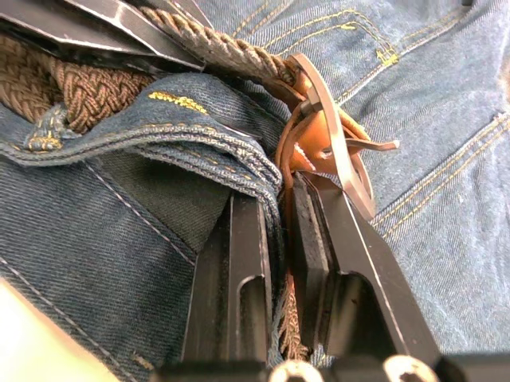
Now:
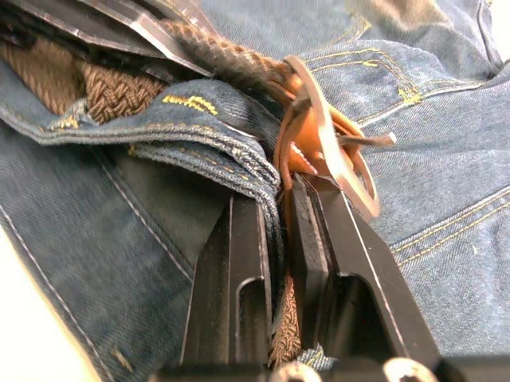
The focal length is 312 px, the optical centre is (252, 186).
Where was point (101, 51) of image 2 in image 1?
moved
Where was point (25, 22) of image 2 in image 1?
out of view
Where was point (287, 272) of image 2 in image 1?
on the gripper
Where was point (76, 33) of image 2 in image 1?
moved
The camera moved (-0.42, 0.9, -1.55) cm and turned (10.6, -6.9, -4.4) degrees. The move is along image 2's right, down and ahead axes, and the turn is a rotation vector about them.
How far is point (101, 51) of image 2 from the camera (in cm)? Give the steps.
In image 1: it moved, so can't triangulate
Estimated depth ≈ 9.1 cm
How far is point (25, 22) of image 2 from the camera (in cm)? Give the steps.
In image 1: out of view, so can't triangulate
Estimated depth ≈ 9.2 cm
